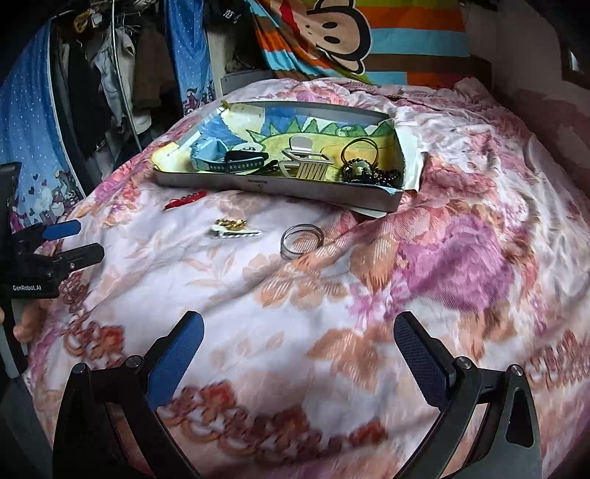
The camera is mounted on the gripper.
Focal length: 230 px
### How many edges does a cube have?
Twelve edges

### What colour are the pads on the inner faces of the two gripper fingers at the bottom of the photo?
The pads are dark blue.

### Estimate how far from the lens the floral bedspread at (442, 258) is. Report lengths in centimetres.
18 cm.

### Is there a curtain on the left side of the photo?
Yes, a curtain hangs on the left side.

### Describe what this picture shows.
A gripper's two black fingers reach over a bed with a flowery cover, where a shallow box of hair clips and other accessories sits with a few small items lying in front of it.

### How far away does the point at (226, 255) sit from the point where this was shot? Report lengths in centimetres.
20 cm.

